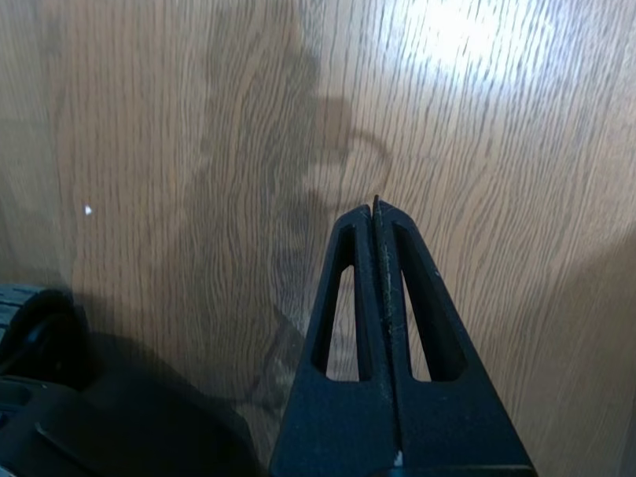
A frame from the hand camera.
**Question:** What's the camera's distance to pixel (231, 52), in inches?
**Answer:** 17.7 inches

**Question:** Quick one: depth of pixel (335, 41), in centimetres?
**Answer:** 44.0 centimetres

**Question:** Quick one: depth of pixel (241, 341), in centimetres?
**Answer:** 55.5 centimetres

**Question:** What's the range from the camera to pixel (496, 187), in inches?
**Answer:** 18.7 inches

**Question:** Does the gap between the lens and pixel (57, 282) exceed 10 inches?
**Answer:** yes

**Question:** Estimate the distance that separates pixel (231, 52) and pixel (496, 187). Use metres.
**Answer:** 0.274 metres

